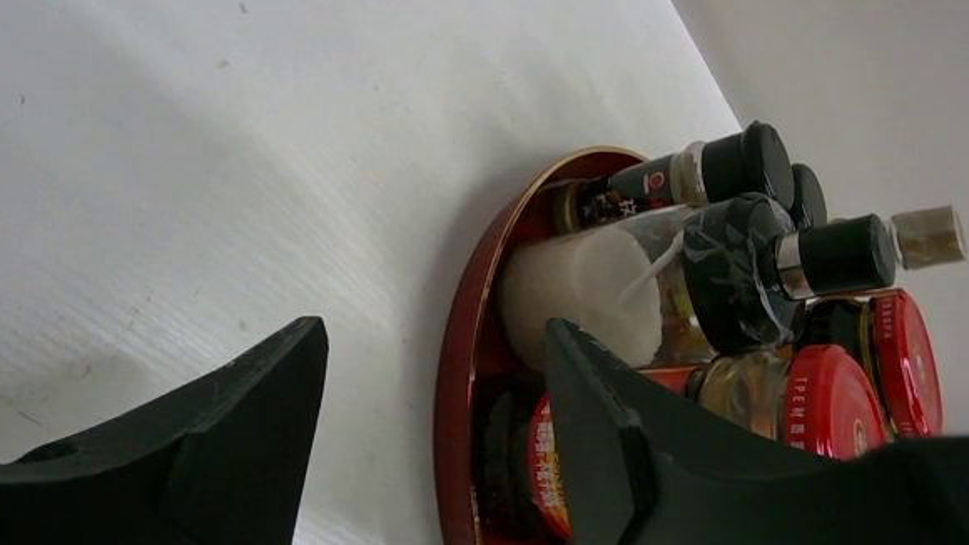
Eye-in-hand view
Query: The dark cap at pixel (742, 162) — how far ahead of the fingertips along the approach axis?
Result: 4.6 inches
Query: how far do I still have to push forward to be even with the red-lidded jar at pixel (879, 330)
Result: 2.3 inches
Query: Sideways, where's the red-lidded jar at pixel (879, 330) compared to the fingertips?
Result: 6.8 inches right
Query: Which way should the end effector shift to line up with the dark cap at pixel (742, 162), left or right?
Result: Right
